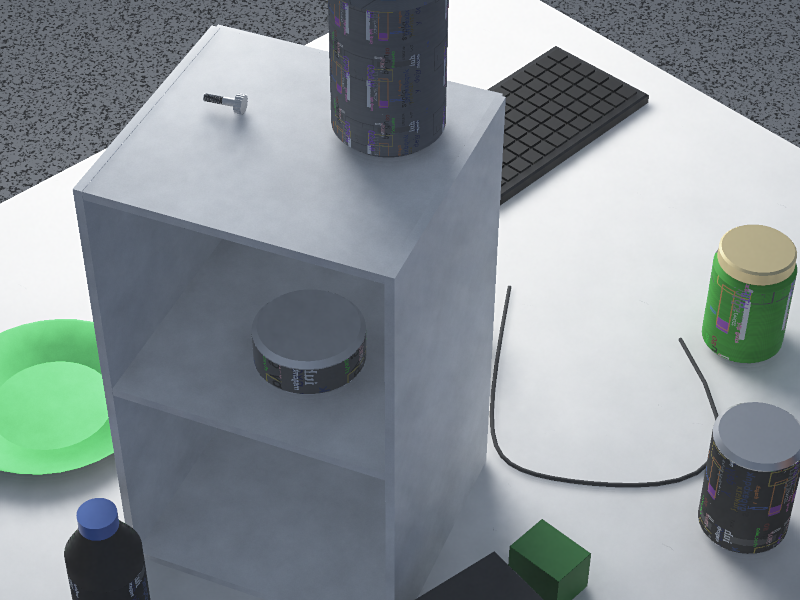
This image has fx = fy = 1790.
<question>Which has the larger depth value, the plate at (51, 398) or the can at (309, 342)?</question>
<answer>The plate is more distant.</answer>
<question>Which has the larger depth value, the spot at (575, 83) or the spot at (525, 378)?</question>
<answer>The spot at (575, 83) is more distant.</answer>
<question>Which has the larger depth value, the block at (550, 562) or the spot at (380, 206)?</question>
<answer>The block at (550, 562) is more distant.</answer>
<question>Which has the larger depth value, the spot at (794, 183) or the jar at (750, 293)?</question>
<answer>The spot at (794, 183) is more distant.</answer>
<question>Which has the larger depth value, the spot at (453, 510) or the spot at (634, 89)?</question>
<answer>The spot at (634, 89) is more distant.</answer>
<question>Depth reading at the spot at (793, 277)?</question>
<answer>Roughly 157 centimeters.</answer>
